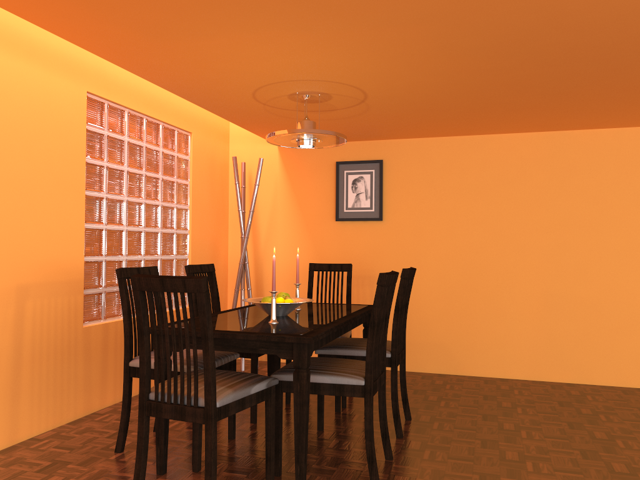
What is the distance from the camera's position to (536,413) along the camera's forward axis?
3.04 meters

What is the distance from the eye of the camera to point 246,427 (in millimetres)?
2752

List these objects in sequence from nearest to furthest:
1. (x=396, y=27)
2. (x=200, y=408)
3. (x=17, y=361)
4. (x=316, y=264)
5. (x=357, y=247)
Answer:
(x=200, y=408) < (x=396, y=27) < (x=17, y=361) < (x=316, y=264) < (x=357, y=247)

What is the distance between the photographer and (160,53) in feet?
7.71

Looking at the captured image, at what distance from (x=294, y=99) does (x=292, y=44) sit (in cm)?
82

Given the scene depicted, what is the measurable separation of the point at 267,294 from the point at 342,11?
2811 mm

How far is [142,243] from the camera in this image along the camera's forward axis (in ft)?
11.2

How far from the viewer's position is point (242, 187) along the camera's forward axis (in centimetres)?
429

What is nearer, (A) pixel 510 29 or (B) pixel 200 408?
(B) pixel 200 408

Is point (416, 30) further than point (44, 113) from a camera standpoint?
No

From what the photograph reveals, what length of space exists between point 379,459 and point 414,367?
1760 millimetres

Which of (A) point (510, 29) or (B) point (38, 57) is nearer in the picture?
(A) point (510, 29)

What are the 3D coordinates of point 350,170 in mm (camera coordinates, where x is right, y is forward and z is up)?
(230, 4207, 529)

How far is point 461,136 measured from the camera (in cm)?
399

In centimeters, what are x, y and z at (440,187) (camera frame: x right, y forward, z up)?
(87, 402, 38)

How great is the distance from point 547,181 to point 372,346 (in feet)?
7.67

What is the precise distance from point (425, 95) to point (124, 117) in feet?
5.71

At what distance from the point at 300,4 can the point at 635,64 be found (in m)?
1.57

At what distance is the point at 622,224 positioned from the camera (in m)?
3.67

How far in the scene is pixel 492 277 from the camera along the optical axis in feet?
12.8

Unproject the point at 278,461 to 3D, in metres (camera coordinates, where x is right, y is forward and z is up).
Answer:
(-0.16, 2.16, -0.87)

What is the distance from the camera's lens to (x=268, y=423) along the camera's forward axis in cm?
208

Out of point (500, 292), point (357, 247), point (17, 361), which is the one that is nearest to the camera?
point (17, 361)
